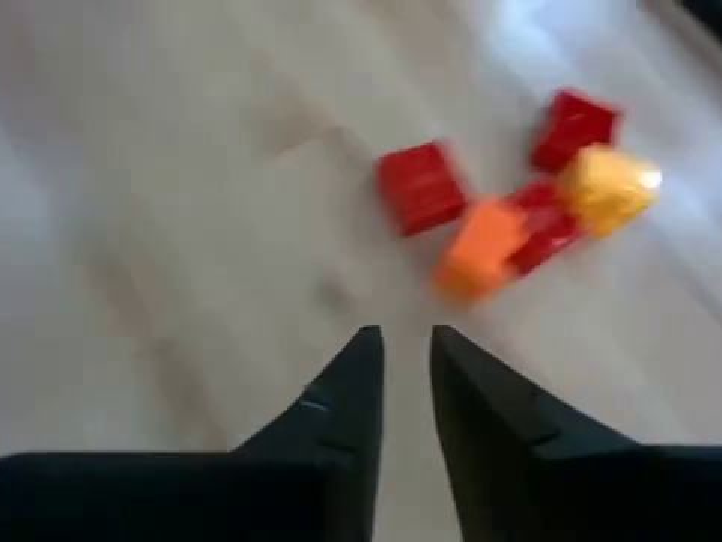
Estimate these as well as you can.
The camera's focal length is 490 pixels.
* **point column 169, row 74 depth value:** 9 inches
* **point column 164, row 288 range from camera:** 8 inches
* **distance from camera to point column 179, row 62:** 9 inches
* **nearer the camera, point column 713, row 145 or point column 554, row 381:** point column 554, row 381
